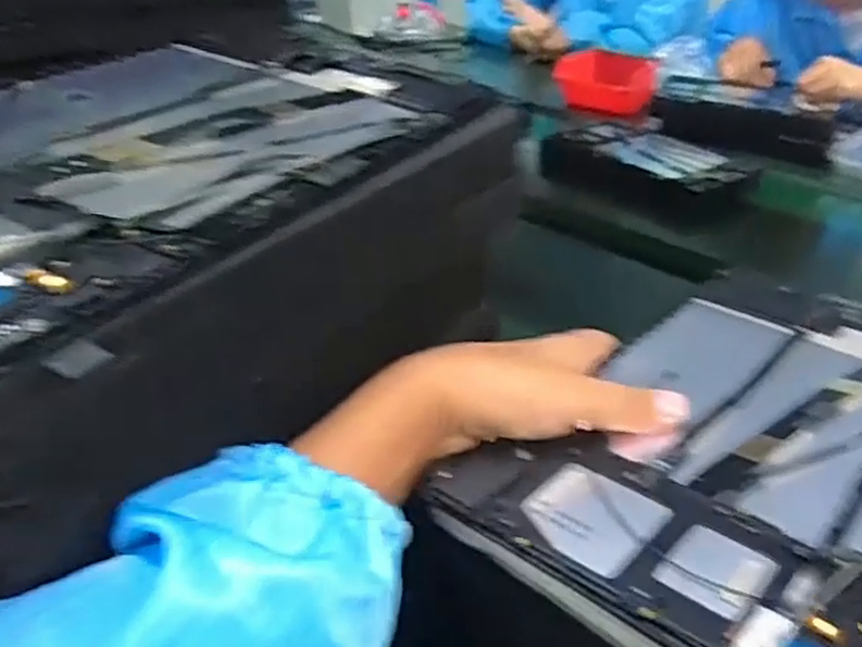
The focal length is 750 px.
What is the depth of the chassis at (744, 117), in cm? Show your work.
Edge pixels: (652, 100), (836, 138)
True span: about 26.0 cm
Apparent span = sqrt((836 - 652)^2 + (138 - 100)^2) = 188 px
Distance = focal length * true span / apparent span = 750 * 26.0 / 188 = 103.7 cm
